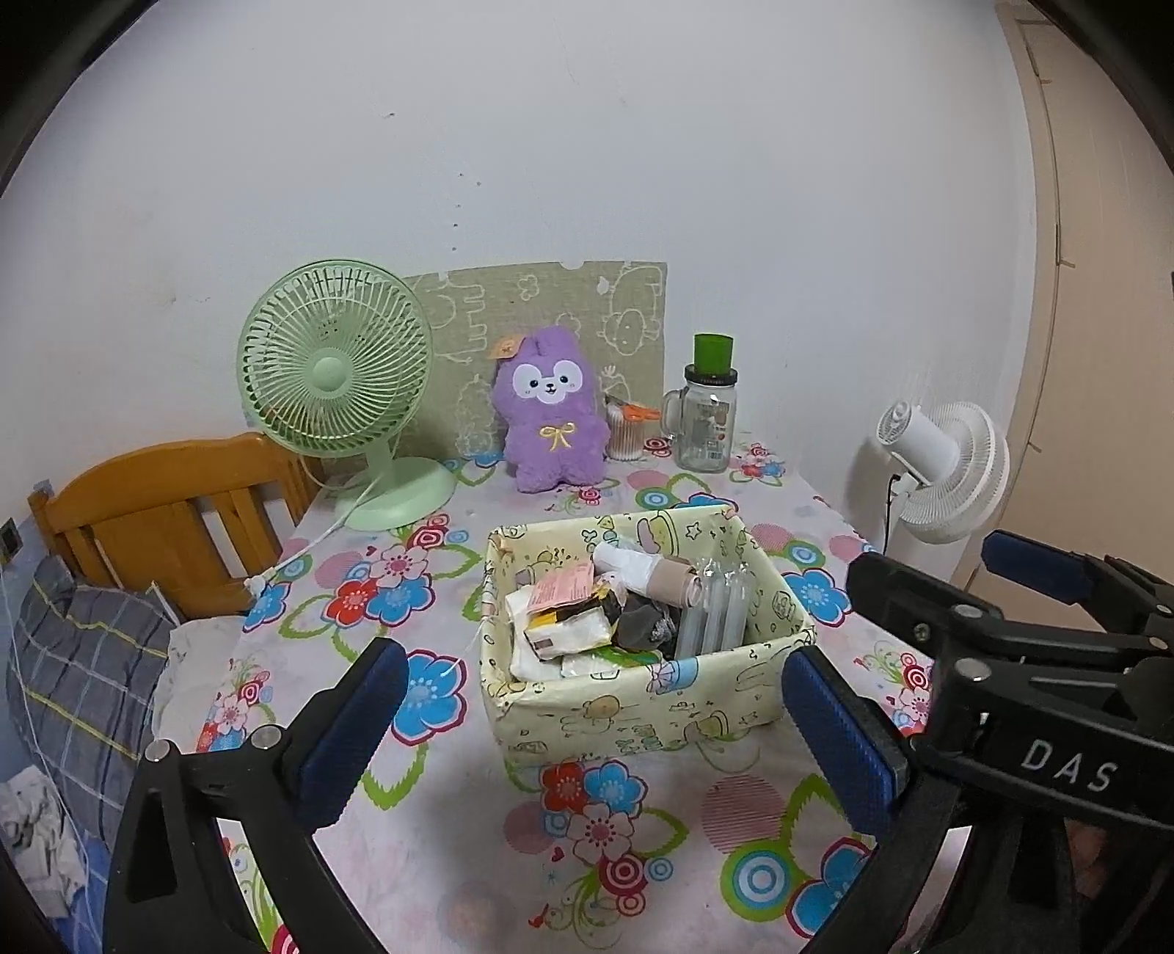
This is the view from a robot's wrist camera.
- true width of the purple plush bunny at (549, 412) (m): 0.127
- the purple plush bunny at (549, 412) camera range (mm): 555
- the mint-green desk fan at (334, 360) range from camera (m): 0.361
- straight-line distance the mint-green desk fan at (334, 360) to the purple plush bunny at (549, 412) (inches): 10.7
